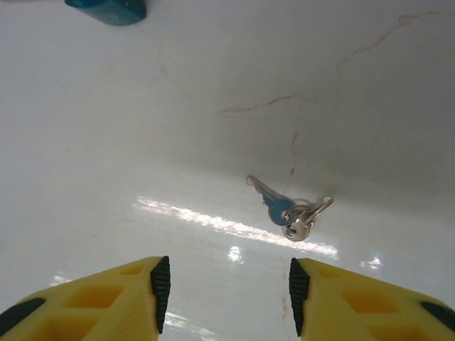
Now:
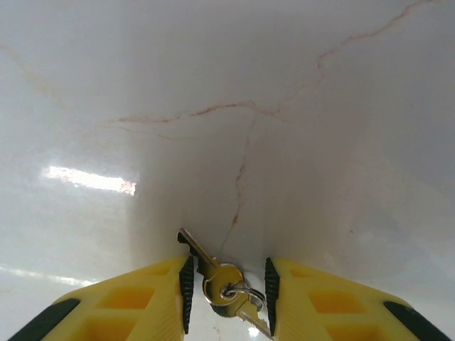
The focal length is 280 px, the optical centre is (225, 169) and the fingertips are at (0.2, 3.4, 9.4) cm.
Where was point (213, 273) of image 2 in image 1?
[273, 205]
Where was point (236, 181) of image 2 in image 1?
[292, 144]
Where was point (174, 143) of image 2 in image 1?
[253, 122]
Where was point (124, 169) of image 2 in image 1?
[224, 140]
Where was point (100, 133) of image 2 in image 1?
[212, 119]
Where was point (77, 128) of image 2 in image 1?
[200, 117]
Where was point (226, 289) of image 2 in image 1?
[284, 215]
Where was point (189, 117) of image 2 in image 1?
[262, 106]
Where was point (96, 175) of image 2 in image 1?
[208, 144]
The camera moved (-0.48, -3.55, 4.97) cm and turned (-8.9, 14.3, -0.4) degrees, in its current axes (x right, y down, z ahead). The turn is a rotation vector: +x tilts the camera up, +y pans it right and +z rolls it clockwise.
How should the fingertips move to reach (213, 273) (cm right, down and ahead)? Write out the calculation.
Same point in image 1: (273, 205)
Lens distortion: small
Without the rotation = (273, 205) rotated by (8.9, -14.3, 0.4) degrees = (202, 161)
Parallax in y = 161 - 273 = -112 px
Pixels from centre = 161 - 169 = -8 px
Depth = (focal length * move down - pixels from centre * move ahead) / parallax = (280 * (-3.55) - (-8) * 4.97) / (-112) = (-994 - (-39.76)) / (-112) = -954.24 / (-112) = 8.5 cm
Right of the camera = (x - centre x) * depth / focal length = (213 - 225) * 8.5 / 280 = -0.4 cm
Down from the camera = (y - centre y) * depth / focal length = (273 - 169) * 8.5 / 280 = 3.2 cm
Offset = (right, down, depth) - fingertips = (-0.4, 3.2, 8.5) - (0.2, 3.4, 9.4) = (-0.6, -0.2, -0.9) cm
If I closed now, would that point be between the fingertips? yes
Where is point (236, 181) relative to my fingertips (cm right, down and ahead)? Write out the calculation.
Same point in image 1: (292, 144)
Lens distortion: small
Without the rotation = (292, 144) rotated by (8.9, -14.3, 0.4) degrees = (222, 101)
Parallax in y = 101 - 181 = -80 px
Pixels from centre = 101 - 169 = -68 px
Depth = (focal length * move down - pixels from centre * move ahead) / parallax = (280 * (-3.55) - (-68) * 4.97) / (-80) = (-994 - (-337.96)) / (-80) = -656.04 / (-80) = 8.2 cm
Right of the camera = (x - centre x) * depth / focal length = (236 - 225) * 8.2 / 280 = 0.3 cm
Down from the camera = (y - centre y) * depth / focal length = (181 - 169) * 8.2 / 280 = 0.4 cm
Offset = (right, down, depth) - fingertips = (0.3, 0.4, 8.2) - (0.2, 3.4, 9.4) = (0.1, -3.0, -1.2) cm
If I closed now, would that point be between the fingertips? no
